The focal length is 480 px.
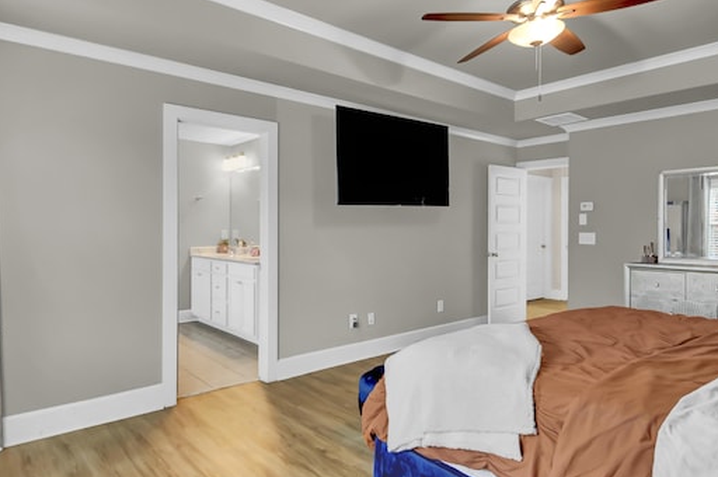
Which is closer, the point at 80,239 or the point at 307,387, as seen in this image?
the point at 80,239

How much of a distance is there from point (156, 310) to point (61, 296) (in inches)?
22.7

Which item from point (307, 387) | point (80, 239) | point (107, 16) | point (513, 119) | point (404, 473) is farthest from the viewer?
point (513, 119)

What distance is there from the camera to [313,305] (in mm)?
4200

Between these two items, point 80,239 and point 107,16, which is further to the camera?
point 80,239

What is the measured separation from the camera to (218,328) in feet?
18.7

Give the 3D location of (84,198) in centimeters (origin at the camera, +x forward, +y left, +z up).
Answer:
(311, 173, 25)

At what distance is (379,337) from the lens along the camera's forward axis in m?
4.69

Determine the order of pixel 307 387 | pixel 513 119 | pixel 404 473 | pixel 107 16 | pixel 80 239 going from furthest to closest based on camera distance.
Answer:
1. pixel 513 119
2. pixel 307 387
3. pixel 80 239
4. pixel 107 16
5. pixel 404 473

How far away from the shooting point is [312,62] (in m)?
3.32

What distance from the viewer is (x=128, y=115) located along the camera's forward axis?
3.24 m

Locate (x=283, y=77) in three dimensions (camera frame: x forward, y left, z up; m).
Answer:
(3.61, 0.56, 1.20)

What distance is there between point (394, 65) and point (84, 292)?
2.73 metres

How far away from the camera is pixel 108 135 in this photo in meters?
3.18

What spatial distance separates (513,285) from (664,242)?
6.13 ft

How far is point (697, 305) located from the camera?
392 centimetres

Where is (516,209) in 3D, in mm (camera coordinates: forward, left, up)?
(5983, -1990, 363)

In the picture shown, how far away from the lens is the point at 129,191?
327cm

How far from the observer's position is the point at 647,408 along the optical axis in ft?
4.83

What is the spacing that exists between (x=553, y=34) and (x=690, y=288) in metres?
2.73

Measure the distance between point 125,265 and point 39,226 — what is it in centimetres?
54

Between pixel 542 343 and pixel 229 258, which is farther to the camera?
pixel 229 258

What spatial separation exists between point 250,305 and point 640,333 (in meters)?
3.45
